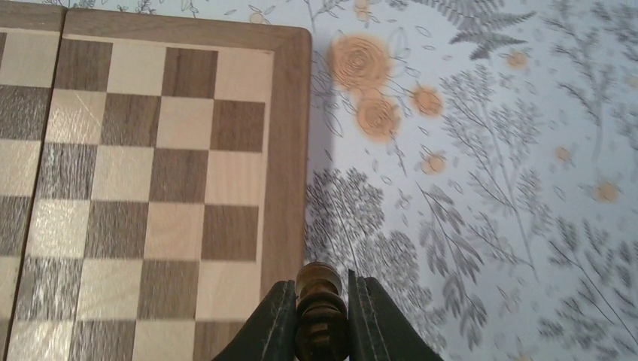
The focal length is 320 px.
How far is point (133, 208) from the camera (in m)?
0.174
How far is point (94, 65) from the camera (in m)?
0.183
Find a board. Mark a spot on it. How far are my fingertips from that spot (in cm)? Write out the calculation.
Where the fingertips would meet: pixel (326, 298), depth: about 9.5 cm
Board: pixel (165, 238), depth: about 17.4 cm
Ahead = object depth - fingertip depth = 17.4 - 9.5 = 7.9 cm
Right of the fingertips: about -8.6 cm
Down from the fingertips: about -0.4 cm
Total distance = sqrt(ahead^2 + right^2 + down^2) = sqrt(7.9^2 + (-8.6)^2 + (-0.4)^2) = 11.7 cm
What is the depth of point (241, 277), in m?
0.175
